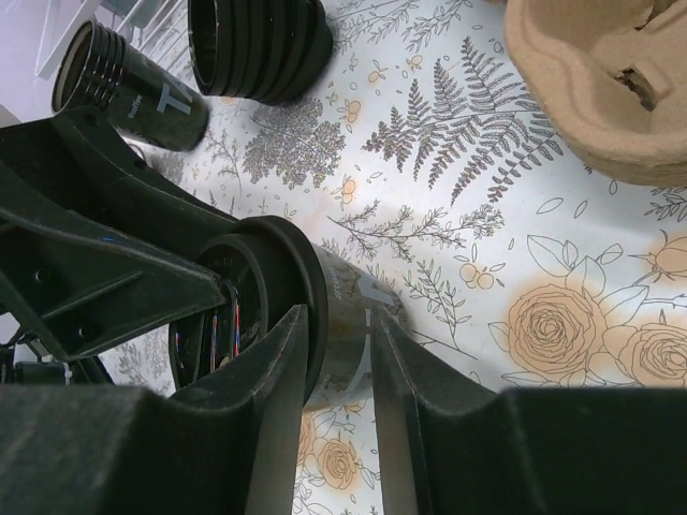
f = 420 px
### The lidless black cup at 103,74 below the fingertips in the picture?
no

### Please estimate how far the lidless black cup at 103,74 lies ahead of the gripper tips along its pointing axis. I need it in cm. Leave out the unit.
25.7

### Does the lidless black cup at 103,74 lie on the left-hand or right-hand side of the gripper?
left

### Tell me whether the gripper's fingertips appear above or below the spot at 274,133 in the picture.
below

